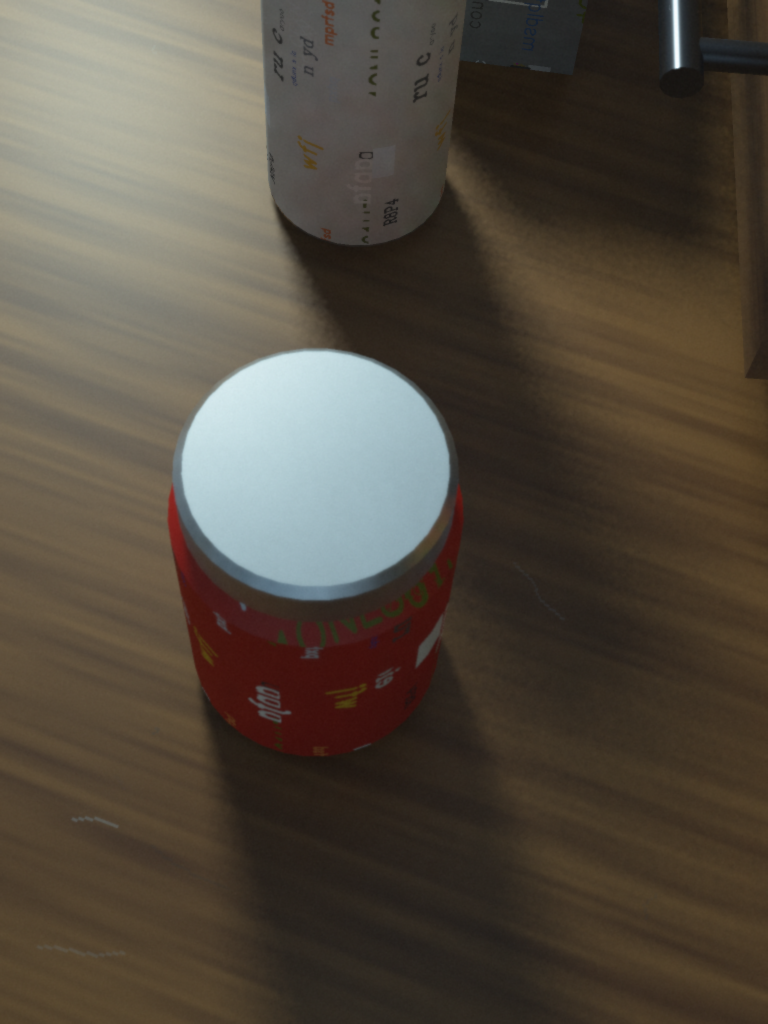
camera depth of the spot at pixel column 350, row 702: 13.4 inches
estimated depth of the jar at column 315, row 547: 11.6 inches
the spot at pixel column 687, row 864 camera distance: 14.5 inches
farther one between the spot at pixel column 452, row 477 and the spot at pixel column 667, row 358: the spot at pixel column 667, row 358
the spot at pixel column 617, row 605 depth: 15.7 inches
